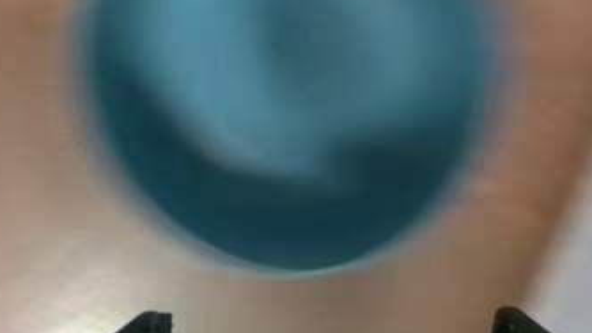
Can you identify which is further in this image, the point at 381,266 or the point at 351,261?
the point at 381,266

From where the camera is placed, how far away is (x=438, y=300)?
0.30m

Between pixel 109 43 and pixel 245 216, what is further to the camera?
pixel 245 216

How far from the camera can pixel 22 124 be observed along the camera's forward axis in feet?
0.88

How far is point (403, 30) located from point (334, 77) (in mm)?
43

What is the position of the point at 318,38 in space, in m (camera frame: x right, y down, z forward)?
(0.011, -0.064, 0.285)

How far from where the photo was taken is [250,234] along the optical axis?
0.27 metres

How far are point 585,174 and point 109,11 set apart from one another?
0.847 ft

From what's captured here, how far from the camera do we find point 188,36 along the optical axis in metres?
0.28

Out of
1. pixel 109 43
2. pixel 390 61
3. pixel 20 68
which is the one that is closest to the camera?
pixel 109 43

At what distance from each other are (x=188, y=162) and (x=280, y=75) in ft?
0.20

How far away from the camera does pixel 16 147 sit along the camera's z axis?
0.27 m

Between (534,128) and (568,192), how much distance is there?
0.133 feet

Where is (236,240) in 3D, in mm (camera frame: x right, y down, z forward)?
(-26, 32, 259)

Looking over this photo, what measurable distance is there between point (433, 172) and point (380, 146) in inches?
1.25

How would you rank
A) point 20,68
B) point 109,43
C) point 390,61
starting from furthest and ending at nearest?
point 390,61 > point 20,68 > point 109,43

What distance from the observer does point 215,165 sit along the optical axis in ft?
0.91

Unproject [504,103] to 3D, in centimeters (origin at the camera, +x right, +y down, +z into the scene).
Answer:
(11.2, -3.4, 30.4)

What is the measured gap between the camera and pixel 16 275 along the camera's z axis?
0.893ft

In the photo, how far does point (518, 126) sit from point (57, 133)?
233 mm

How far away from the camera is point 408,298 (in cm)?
30.1

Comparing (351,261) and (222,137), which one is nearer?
(351,261)

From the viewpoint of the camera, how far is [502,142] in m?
0.30
